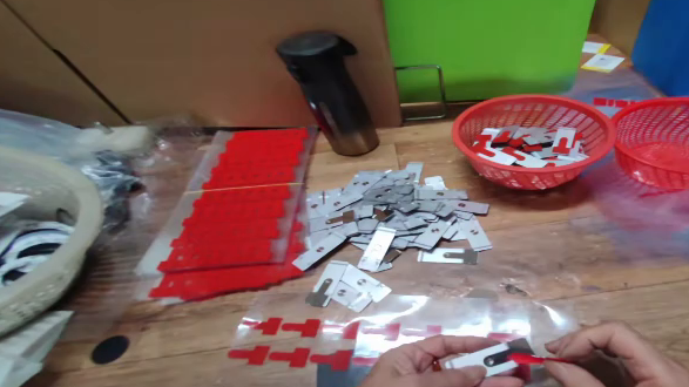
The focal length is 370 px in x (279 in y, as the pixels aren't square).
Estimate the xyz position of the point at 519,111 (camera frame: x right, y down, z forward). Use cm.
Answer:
(23.5, -15.1, 47.4)

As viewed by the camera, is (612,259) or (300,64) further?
(300,64)

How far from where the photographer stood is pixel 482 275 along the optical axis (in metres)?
0.349

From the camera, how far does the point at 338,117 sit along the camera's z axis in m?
0.507

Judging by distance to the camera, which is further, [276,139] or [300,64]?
[276,139]

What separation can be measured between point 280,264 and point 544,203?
31.8 centimetres

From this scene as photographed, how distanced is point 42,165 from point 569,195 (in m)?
0.631

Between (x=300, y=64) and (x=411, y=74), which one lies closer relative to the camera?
(x=300, y=64)

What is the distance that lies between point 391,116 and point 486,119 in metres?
0.151

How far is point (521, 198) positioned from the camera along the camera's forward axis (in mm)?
412

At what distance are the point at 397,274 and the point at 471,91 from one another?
1.350 feet

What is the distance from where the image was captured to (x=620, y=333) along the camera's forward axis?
0.171 meters

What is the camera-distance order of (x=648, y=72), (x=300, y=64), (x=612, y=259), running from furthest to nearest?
(x=648, y=72), (x=300, y=64), (x=612, y=259)

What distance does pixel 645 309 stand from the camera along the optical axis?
0.270m

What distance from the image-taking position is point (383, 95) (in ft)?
1.775

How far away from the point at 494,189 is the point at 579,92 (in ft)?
1.000

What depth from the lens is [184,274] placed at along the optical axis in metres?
0.461

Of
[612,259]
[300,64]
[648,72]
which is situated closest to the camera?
[612,259]

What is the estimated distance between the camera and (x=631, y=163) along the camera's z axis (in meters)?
0.389

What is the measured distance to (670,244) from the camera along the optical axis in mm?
309

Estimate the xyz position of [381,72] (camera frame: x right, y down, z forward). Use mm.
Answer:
(53, -211, 513)

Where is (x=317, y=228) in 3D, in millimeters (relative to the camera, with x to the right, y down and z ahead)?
(-29, 56, 456)

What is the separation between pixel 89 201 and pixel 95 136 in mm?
280
